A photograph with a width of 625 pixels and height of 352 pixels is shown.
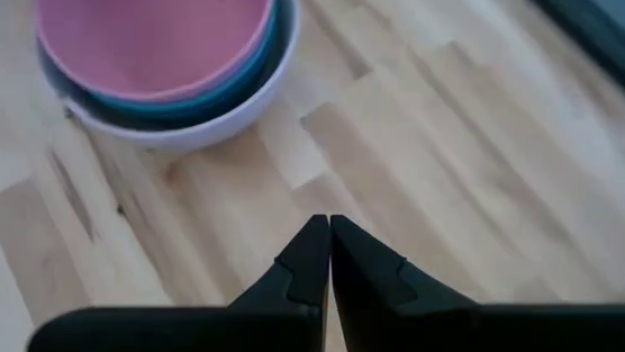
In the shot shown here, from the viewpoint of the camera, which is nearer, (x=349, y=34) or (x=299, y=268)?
(x=299, y=268)

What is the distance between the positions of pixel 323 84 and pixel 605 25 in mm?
283

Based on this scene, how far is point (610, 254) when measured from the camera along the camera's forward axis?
31.2 cm

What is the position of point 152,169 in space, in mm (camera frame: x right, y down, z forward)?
(-138, -6, 308)

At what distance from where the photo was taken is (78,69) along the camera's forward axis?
22.2cm

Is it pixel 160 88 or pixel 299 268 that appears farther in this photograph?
pixel 160 88

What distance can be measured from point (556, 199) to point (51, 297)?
0.425 meters

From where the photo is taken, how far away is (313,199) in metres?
0.309

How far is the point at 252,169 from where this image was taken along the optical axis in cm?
31.3

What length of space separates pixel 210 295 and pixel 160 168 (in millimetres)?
116

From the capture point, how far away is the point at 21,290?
27.5 cm

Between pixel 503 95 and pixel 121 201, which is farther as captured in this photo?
pixel 503 95

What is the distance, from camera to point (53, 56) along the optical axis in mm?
215

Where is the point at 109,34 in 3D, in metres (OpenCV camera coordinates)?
(-0.150, -0.104, 0.259)

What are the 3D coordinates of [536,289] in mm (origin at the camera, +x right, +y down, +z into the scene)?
(181, 92, 300)

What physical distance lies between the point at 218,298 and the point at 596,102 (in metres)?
0.385

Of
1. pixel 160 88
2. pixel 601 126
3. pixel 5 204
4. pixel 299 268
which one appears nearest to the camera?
pixel 299 268

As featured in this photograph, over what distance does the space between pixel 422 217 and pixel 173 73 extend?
9.04 inches

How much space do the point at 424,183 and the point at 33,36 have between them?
1.294 ft

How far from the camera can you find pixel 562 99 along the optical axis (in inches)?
13.76

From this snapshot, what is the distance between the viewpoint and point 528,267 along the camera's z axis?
1.001 feet

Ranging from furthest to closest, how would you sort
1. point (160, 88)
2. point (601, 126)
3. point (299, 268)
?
1. point (601, 126)
2. point (160, 88)
3. point (299, 268)

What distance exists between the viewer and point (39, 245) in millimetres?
285
